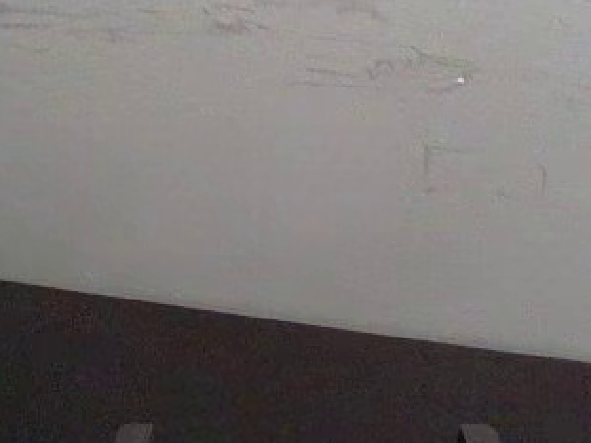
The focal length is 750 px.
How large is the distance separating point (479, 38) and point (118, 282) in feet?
0.801

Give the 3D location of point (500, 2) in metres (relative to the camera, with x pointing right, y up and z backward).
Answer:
(0.099, 0.105, -0.361)

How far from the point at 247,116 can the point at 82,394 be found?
163 millimetres

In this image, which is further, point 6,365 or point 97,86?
point 97,86

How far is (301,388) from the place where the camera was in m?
0.382

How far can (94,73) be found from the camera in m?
0.390

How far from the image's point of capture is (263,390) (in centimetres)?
37.7

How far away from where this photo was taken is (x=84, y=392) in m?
0.360

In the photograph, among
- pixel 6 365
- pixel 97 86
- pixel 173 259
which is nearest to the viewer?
pixel 6 365

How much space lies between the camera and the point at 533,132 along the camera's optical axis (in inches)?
15.27

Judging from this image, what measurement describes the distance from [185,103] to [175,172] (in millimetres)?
40

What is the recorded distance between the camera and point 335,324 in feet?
1.458

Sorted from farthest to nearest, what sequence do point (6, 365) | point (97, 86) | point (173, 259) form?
point (173, 259)
point (97, 86)
point (6, 365)

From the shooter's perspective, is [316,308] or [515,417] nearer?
[515,417]

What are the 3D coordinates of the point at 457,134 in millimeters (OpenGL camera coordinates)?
(84, 45, -391)

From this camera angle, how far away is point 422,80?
0.380 m

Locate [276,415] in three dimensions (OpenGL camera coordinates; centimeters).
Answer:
(-0.9, -9.4, -36.4)

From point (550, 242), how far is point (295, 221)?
5.51 inches

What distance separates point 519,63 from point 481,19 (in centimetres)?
3.0

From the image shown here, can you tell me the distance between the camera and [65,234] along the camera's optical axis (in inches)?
17.01

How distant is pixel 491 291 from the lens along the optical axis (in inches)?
16.87

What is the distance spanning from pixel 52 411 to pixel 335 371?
144 millimetres

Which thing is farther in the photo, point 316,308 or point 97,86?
point 316,308
